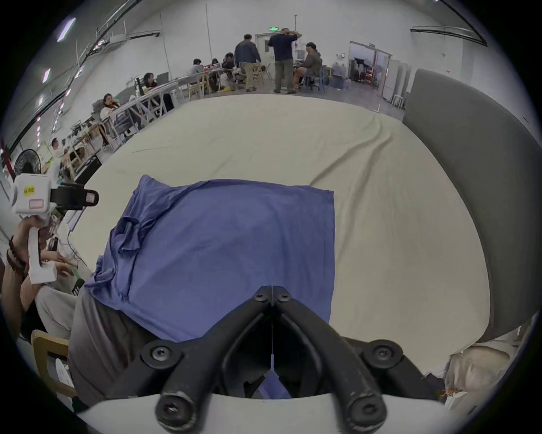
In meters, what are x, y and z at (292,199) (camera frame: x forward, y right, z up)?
(0.343, 0.047, 0.038)

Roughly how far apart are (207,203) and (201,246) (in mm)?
110

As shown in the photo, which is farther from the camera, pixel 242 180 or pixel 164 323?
pixel 242 180

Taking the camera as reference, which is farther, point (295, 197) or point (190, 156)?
point (190, 156)

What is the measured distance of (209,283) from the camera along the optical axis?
246 mm

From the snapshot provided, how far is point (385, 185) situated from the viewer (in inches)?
15.12

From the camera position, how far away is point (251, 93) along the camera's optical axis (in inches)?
124.32

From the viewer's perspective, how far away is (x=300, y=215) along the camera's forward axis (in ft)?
1.055

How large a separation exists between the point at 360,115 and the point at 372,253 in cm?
94.7

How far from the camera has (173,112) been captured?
987 mm

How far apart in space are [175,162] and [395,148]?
0.892 metres

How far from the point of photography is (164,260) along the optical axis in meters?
0.266

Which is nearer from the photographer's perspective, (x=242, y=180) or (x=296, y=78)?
(x=242, y=180)

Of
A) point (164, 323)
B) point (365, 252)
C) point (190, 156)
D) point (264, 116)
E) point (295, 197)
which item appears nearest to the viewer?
point (164, 323)

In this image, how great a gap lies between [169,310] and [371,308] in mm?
350

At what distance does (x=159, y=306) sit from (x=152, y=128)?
1.118 meters

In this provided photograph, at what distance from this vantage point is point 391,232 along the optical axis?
0.967 feet

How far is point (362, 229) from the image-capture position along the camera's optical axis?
30.3cm

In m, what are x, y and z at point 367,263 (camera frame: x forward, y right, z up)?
(0.260, 0.183, -0.087)

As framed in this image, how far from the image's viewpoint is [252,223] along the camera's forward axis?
1.023 feet

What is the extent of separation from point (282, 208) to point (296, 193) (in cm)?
5.6

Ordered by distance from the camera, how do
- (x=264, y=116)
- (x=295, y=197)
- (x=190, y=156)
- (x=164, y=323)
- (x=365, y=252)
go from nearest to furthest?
(x=164, y=323) → (x=365, y=252) → (x=295, y=197) → (x=190, y=156) → (x=264, y=116)

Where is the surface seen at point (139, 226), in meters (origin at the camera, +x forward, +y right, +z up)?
(0.304, -0.321, -0.022)
